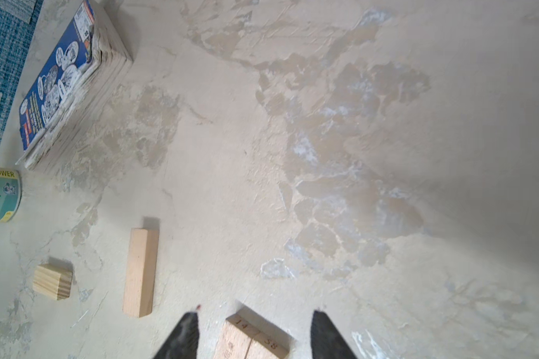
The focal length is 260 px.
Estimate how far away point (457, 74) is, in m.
0.162
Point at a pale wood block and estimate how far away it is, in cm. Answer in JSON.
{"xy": [143, 238], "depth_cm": 25.1}
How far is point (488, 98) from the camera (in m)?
0.153
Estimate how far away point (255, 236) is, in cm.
21.2
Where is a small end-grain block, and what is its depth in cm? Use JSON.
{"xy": [53, 278], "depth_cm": 31.5}
